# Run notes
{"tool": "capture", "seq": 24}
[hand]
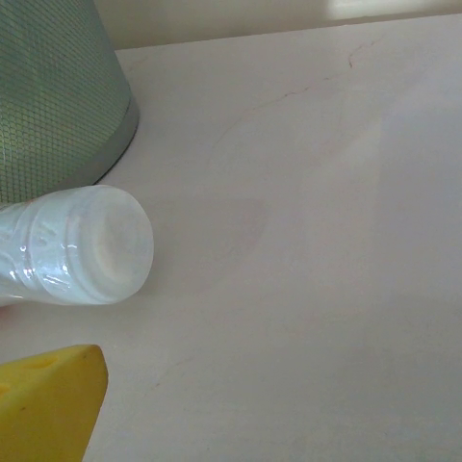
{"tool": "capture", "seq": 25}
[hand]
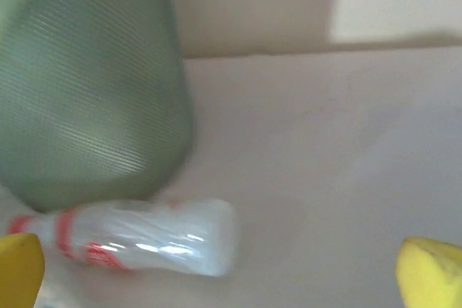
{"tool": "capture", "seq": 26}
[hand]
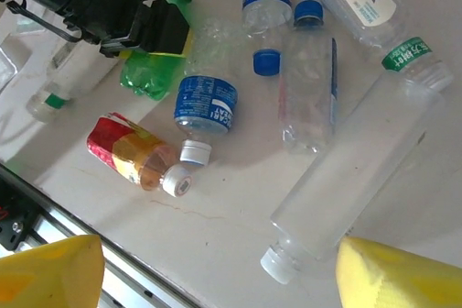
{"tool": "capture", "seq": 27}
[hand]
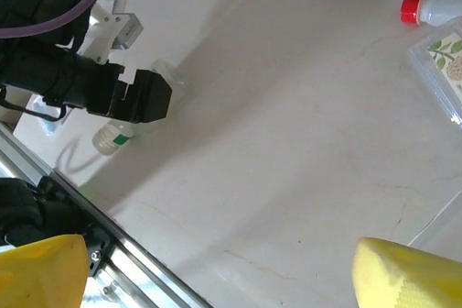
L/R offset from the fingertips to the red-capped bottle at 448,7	right 226 millimeters
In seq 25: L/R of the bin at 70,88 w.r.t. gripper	left
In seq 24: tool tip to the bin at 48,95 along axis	163 millimeters
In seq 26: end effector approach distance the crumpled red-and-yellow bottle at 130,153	263 millimeters
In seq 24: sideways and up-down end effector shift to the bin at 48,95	left 144 millimeters, up 44 millimeters
